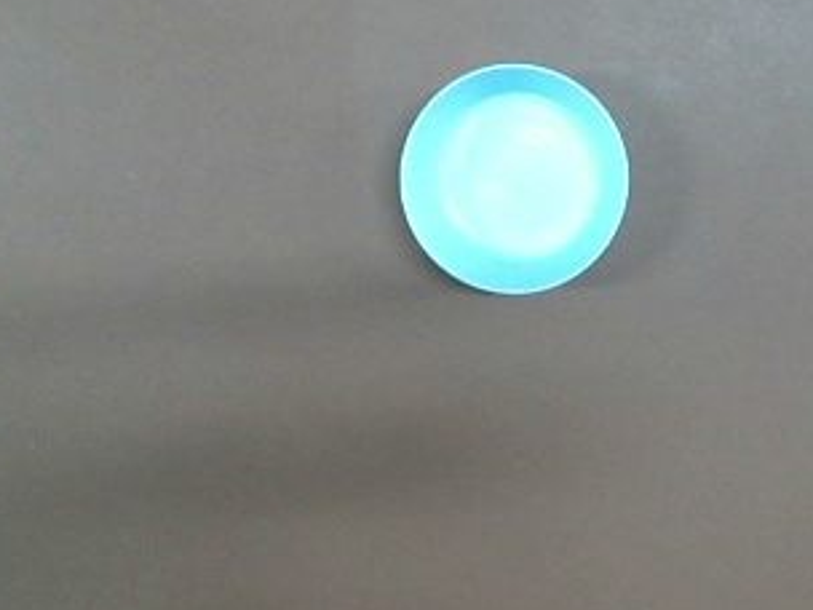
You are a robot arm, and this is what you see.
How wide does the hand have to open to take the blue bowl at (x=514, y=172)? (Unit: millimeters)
120 millimeters.
